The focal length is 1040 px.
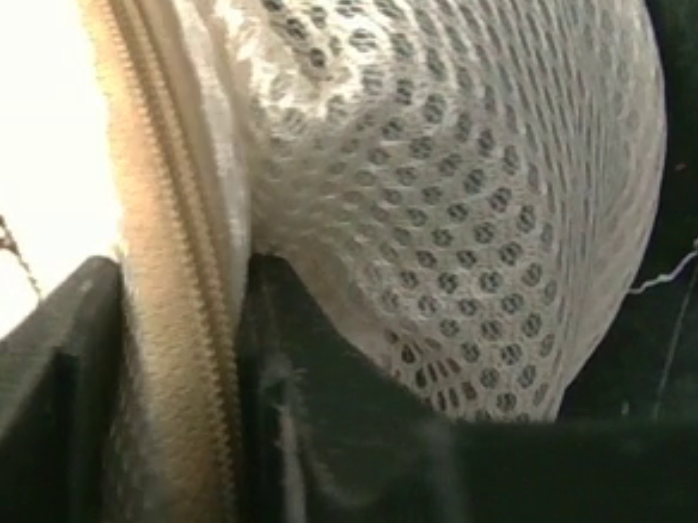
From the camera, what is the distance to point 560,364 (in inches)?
6.37

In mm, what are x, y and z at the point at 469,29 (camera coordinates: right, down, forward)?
(15, -30, 133)

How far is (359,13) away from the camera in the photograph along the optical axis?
124 millimetres

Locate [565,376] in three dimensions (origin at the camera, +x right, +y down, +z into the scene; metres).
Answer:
(0.032, 0.017, 0.165)

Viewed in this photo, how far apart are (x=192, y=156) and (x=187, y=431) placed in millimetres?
29

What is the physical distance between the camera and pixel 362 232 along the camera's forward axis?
134mm

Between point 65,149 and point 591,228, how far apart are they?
0.260 feet

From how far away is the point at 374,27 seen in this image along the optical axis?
0.12 metres

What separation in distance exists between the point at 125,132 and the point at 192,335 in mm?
23

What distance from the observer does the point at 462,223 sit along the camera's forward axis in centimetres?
13.9

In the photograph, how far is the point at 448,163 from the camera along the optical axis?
0.13 meters

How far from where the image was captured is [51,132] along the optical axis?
5.67 inches

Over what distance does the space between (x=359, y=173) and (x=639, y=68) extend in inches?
2.60

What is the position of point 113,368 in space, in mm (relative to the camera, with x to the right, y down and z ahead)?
(-26, 12, 112)

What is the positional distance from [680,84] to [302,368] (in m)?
0.11

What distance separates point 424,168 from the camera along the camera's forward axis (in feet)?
0.43

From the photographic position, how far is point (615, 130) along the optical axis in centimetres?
16.6
